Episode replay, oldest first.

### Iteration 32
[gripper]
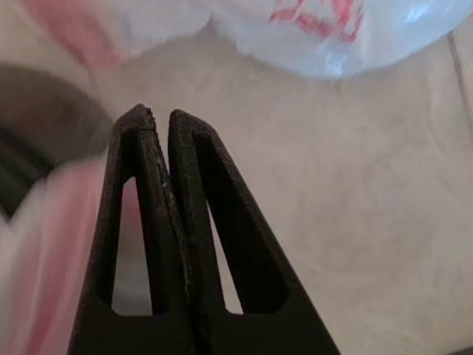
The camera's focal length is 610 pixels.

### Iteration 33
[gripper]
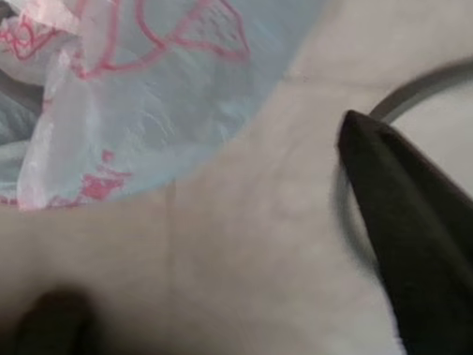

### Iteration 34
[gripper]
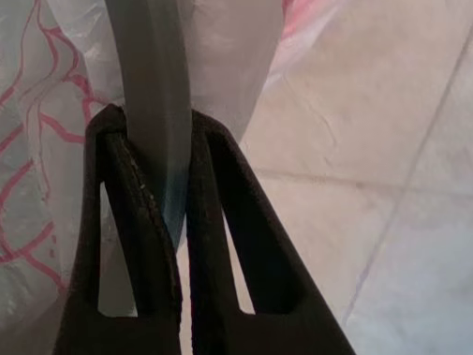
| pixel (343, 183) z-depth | 48 centimeters |

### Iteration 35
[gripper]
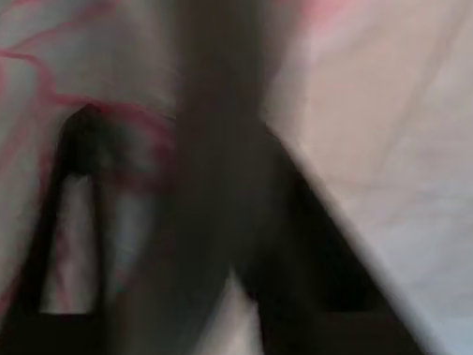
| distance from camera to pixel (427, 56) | 40 centimeters |
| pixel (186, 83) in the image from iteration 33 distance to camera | 24 centimeters |
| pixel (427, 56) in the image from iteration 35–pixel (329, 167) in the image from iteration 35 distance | 10 centimeters |
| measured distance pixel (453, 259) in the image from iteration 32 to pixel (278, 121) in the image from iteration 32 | 15 centimeters |
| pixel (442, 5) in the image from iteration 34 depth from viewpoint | 40 centimeters |
